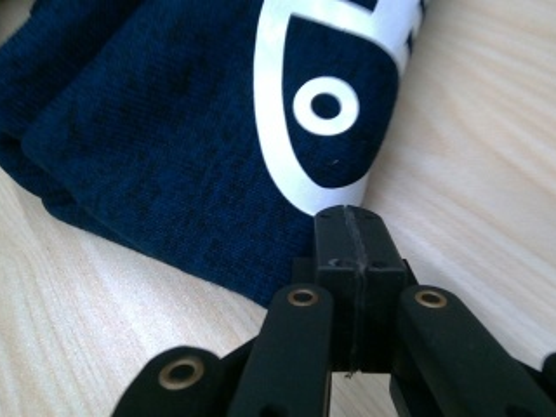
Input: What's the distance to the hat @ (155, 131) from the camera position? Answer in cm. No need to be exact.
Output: 15 cm.
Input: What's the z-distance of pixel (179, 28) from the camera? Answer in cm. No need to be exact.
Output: It's roughly 15 cm from the lens.
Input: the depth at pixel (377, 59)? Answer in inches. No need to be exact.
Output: 5 in from the camera.
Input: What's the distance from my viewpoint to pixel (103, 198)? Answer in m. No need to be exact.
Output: 0.14 m from the camera.
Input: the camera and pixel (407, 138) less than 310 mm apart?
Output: yes
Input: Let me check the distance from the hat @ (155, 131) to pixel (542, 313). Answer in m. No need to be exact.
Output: Somewhere around 0.15 m.
